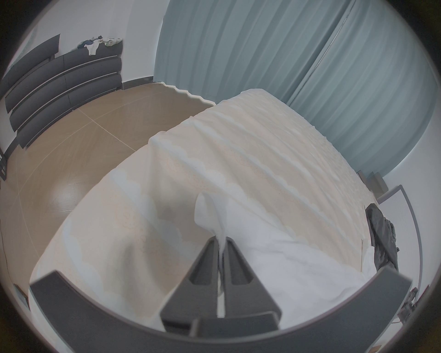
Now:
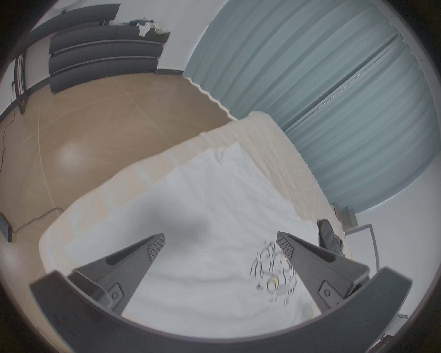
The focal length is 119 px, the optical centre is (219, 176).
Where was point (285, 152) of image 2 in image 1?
[303, 129]
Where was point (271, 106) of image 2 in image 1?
[261, 81]
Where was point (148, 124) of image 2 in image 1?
[119, 147]
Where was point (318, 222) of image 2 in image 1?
[367, 212]
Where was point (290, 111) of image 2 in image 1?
[285, 80]
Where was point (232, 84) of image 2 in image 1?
[209, 71]
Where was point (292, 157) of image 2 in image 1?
[312, 133]
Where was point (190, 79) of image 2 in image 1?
[163, 82]
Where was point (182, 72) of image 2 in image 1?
[152, 78]
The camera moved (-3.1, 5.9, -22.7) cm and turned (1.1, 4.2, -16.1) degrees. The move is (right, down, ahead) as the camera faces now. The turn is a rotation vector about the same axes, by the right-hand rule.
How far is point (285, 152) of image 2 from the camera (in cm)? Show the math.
Same point in image 1: (303, 129)
Lens distortion: too large to triangulate
Depth by eye ≈ 73.2 cm
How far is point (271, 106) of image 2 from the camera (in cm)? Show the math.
Same point in image 1: (261, 81)
Lens distortion: too large to triangulate
Depth by eye ≈ 117.6 cm
